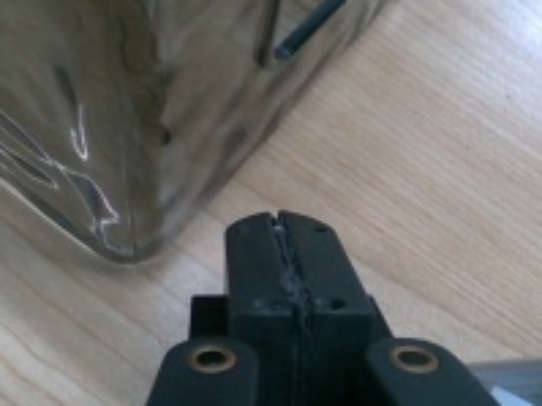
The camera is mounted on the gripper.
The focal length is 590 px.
What's the additional depth of pixel (x=418, y=44) compared with pixel (x=42, y=355)? -> 5.3 centimeters
how far is it pixel (x=110, y=175) to pixel (x=418, y=44) -> 10.5 centimeters
camera to pixel (x=284, y=194) distance pls -> 13.6 centimeters
From the camera, how far is pixel (x=491, y=374)? -> 10.6 centimeters
distance from camera to pixel (x=110, y=175)? -> 8.9 centimeters
Depth of pixel (x=249, y=42) from the viewer? -> 9.2 centimeters
